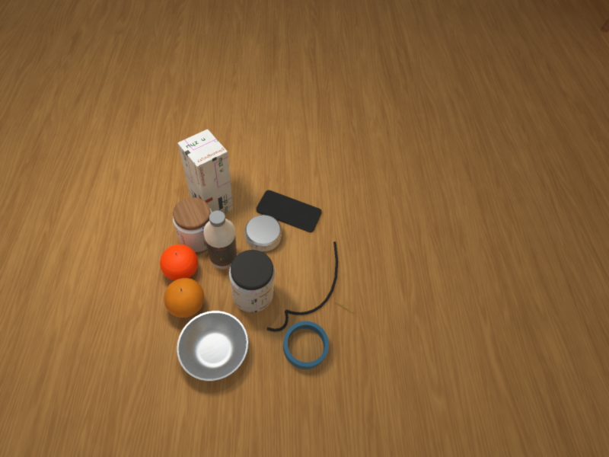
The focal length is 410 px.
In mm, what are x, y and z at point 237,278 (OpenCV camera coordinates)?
(-128, 94, 773)

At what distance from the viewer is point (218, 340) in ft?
2.73

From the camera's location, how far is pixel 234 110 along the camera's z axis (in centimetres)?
118.9

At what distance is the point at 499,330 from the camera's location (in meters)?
0.91

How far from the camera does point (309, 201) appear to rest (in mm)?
1042

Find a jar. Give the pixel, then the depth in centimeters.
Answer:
[191,222], 85.1 centimeters

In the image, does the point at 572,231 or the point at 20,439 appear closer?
the point at 20,439

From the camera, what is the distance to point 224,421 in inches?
29.82

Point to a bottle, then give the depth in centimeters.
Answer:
(220, 240), 82.0 centimeters

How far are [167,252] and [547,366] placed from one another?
2.762ft

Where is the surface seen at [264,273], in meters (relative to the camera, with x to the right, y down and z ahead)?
(-0.077, 0.086, 0.784)

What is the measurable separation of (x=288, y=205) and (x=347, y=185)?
0.18 m

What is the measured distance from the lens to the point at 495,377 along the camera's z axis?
849 millimetres

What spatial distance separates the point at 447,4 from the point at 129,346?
5.414 feet

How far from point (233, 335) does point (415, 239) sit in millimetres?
494

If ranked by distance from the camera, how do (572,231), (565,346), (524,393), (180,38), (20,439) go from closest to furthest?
(20,439) < (524,393) < (565,346) < (572,231) < (180,38)

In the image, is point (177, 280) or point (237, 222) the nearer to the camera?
point (177, 280)

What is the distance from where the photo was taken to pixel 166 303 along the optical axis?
0.81m

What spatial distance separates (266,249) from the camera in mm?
942
